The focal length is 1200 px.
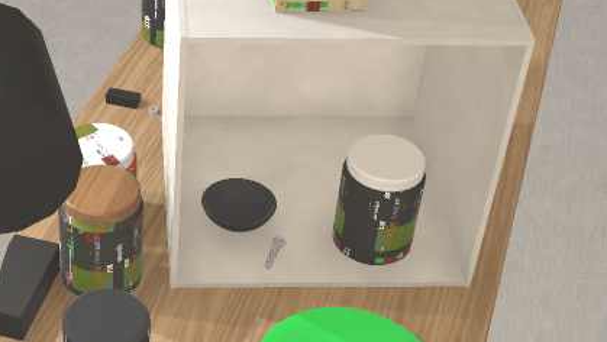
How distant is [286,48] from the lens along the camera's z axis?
4.428 feet

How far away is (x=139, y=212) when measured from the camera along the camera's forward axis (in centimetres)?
111.3

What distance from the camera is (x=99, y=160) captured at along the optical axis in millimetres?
1164

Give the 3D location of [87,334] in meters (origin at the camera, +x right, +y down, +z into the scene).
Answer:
(-0.177, 0.134, 0.969)

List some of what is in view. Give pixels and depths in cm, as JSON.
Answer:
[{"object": "block", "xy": [123, 97], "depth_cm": 139.8}, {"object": "bowl", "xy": [238, 205], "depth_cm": 127.0}, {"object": "jar", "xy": [378, 199], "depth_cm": 116.3}, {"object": "box", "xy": [21, 286], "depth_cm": 111.0}]

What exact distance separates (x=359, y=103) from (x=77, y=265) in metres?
0.438

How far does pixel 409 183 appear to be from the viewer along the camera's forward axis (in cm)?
116.2

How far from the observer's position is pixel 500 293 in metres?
2.348

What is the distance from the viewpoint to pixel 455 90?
4.119 feet

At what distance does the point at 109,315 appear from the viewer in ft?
3.243

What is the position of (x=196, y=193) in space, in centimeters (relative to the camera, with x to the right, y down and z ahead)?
(-11.5, 2.4, 128.4)

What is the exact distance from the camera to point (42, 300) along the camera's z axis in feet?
3.735
